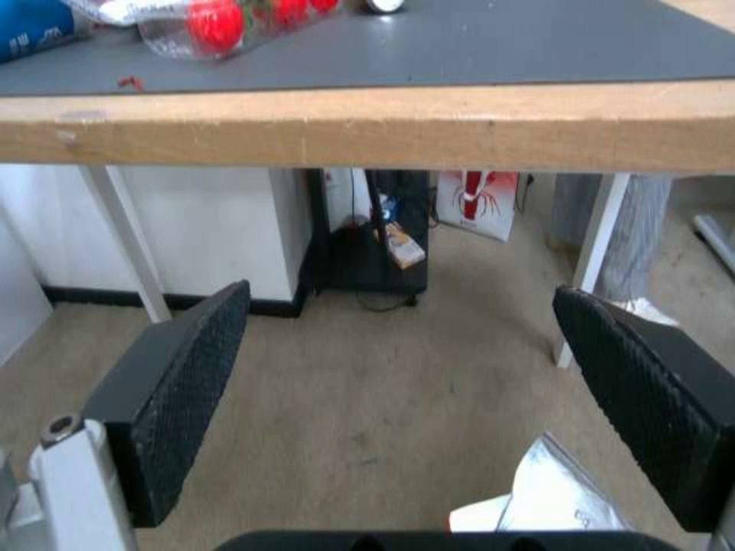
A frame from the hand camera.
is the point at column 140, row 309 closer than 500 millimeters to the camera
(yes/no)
no
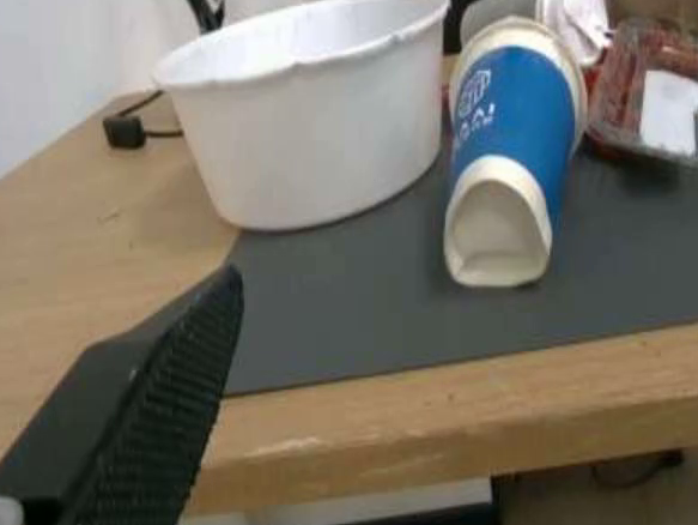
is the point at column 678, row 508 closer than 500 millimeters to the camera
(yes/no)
no
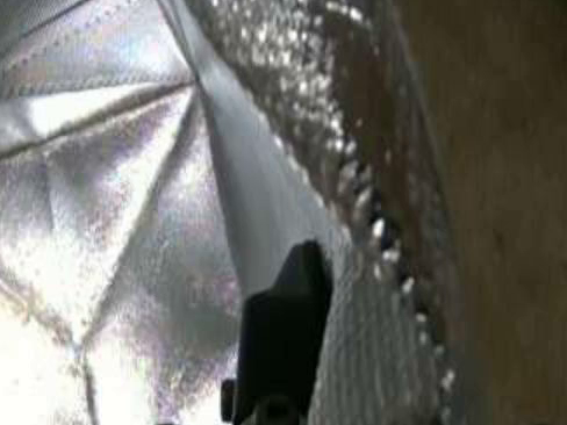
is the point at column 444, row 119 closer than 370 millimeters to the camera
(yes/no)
no
